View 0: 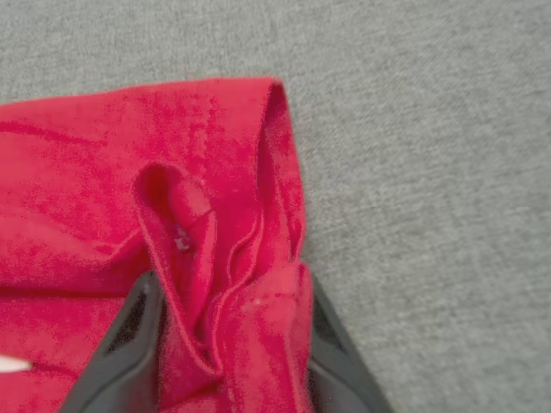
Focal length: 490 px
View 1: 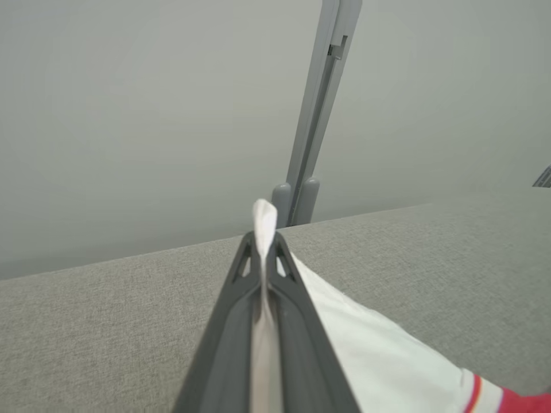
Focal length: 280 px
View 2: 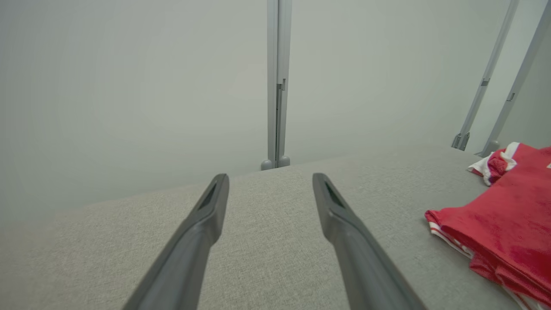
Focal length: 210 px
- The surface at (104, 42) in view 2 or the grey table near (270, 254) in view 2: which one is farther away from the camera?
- the surface at (104, 42) in view 2
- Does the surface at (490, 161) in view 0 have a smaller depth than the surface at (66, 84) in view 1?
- yes
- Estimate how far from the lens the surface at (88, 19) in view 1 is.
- 26.3 cm
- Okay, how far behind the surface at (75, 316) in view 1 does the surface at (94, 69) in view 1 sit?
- 11.1 cm
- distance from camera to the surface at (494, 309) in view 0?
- 9.1 cm
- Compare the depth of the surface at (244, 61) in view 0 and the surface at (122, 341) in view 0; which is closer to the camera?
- the surface at (122, 341) in view 0
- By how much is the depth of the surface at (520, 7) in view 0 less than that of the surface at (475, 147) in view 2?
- 97.1 cm
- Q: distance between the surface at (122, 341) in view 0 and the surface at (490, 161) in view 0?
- 8.4 cm
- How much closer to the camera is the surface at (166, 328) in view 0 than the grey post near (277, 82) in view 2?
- 56.3 cm
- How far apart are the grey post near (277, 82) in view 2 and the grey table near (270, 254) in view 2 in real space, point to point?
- 54.6 cm
